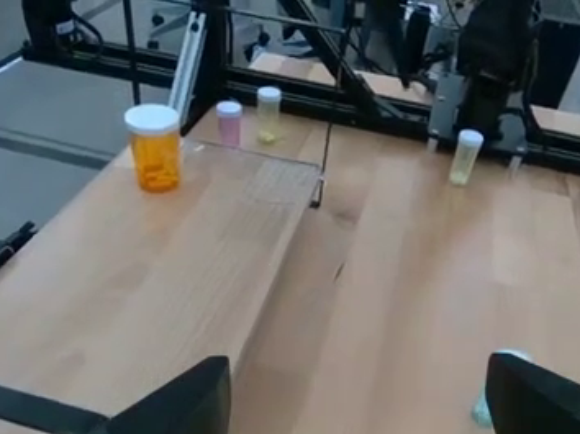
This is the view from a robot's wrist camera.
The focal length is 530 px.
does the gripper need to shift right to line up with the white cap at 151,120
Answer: no
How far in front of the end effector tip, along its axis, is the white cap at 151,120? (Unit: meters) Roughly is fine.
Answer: 0.37 meters
